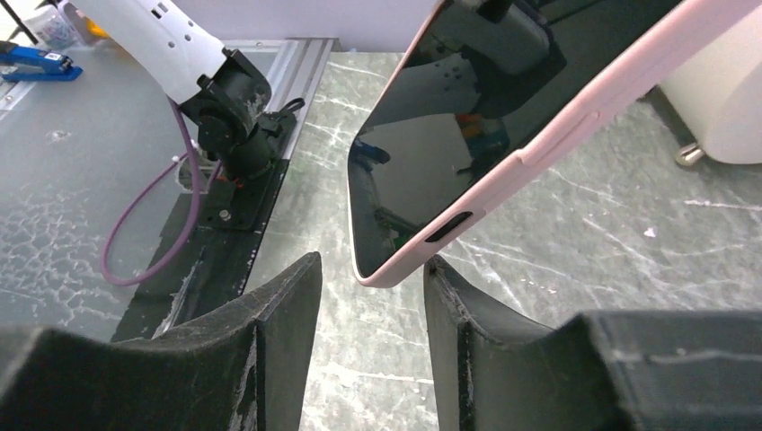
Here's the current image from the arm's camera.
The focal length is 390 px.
Query: Find the left/right offset of the phone near (519, 71) relative to the tips of the gripper. Tell me briefly.
Result: Maybe 3.8 centimetres right.
Query: Find the left/right offset of the pink case near (696, 21) relative to the tips of the gripper. Tell me briefly.
Result: Maybe 5.9 centimetres right.
Query: Say the depth of the phone near (519, 71). Tell me briefly.
Result: It's about 9.4 centimetres away.
